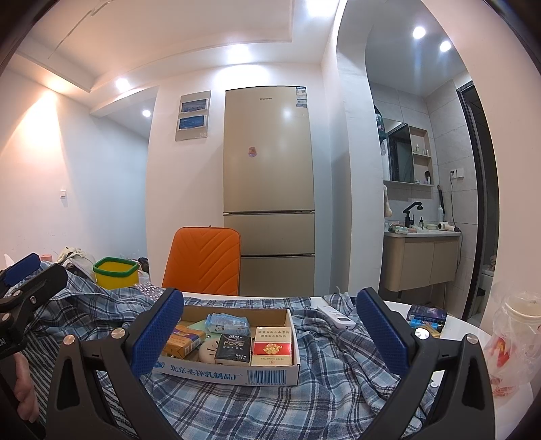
Operator: Which is at less depth: the spot at pixel [128, 296] or the spot at pixel [215, 255]?
Robot: The spot at pixel [128, 296]
Operator: So how far away from us is the spot at pixel [261, 81] in this picture?
Robot: 159.6 centimetres
Operator: distance from camera to the spot at pixel [258, 157]?
Robot: 114.7 centimetres
Operator: Length of the straight line joining the spot at pixel [128, 296] and the spot at pixel [346, 85]?
Robot: 167.1 centimetres
Operator: I need to know: is the spot at pixel [108, 162] nearer the camera than the spot at pixel [346, 85] is? Answer yes or no.
Robot: No
Operator: What's the range from the camera to the spot at pixel [429, 254]?
Robot: 120.2 centimetres
Operator: The spot at pixel [215, 255] and the spot at pixel [261, 81]: distance?
Robot: 171.1 centimetres
Operator: What is the Euclidean distance between the spot at pixel [429, 254] and the spot at pixel [258, 157]?
Robot: 139.5 centimetres
